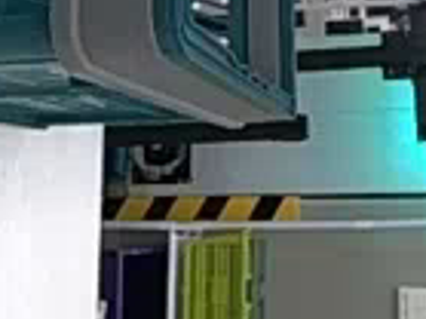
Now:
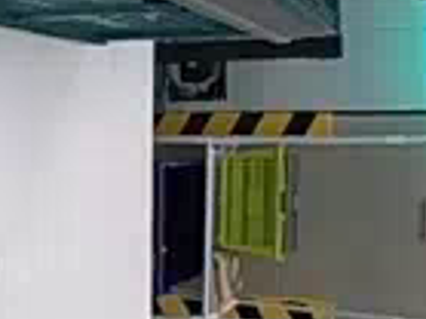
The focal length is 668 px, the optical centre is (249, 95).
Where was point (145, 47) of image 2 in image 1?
[94, 131]
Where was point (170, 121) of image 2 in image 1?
[132, 205]
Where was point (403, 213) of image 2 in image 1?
[374, 301]
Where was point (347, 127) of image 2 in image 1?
[312, 211]
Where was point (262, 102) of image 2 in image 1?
[227, 186]
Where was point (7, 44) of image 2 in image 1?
out of view
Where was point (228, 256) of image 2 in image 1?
out of view
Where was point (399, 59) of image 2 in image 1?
[367, 141]
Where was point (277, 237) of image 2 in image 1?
out of view
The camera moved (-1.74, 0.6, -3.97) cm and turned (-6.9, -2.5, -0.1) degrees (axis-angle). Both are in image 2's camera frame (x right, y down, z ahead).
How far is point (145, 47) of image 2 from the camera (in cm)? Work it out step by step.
Same point in image 1: (94, 131)
Lens distortion: small
Without the rotation = (94, 131) rotated by (6.9, 2.5, 0.1) degrees = (124, 50)
Disparity in x = 124 - 145 = -21 px
Pixels from centre = 124 - 249 = -125 px
Depth = (focal length * move right - pixels from centre * move ahead) / disparity = (668 * (-1.74) - (-125) * (-3.97)) / (-21) = (-1162.32 - 496.25) / (-21) = -1658.57 / (-21) = 79.0 cm
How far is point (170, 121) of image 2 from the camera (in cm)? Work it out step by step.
Same point in image 1: (132, 205)
Lens distortion: small
Without the rotation = (132, 205) rotated by (6.9, 2.5, 0.1) degrees = (163, 123)
Disparity in x = 163 - 170 = -7 px, too small to triangulate
Depth ≈ 247.0 cm
